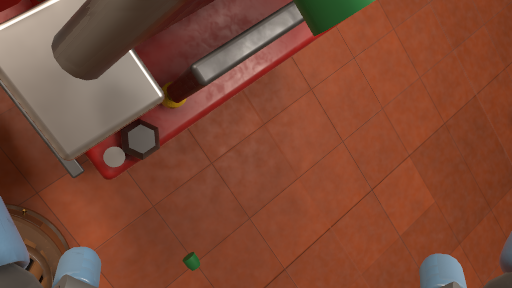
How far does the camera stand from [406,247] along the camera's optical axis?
2392 mm

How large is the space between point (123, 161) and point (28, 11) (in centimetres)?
70.9

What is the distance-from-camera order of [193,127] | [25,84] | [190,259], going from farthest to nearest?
[193,127]
[190,259]
[25,84]

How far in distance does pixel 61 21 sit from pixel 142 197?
153.3 centimetres

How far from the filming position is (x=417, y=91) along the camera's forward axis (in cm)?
245.1

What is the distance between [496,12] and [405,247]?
1703 mm

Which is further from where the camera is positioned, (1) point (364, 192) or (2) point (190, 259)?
(1) point (364, 192)

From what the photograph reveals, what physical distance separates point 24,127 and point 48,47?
149.8 cm

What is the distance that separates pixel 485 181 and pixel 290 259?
1474 mm

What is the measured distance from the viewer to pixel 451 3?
101.18 inches

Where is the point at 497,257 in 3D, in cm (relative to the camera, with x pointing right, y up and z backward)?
(159.9, -75.2, -267.0)

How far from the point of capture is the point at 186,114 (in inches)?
44.75

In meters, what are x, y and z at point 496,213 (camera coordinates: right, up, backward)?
(1.596, -0.461, -2.676)

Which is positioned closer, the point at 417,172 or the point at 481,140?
the point at 417,172

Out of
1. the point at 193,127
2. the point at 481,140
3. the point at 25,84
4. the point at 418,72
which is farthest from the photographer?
the point at 481,140

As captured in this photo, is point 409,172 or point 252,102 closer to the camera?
point 252,102

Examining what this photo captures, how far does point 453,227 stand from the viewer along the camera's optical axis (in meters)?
2.533

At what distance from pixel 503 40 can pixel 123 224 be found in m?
2.678

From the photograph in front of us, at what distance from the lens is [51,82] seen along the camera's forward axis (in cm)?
38.3

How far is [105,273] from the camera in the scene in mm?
1775

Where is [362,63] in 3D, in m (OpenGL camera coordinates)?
(0.609, 0.460, -2.306)

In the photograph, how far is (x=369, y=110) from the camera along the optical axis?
231.6cm

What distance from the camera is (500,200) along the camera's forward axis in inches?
106.01
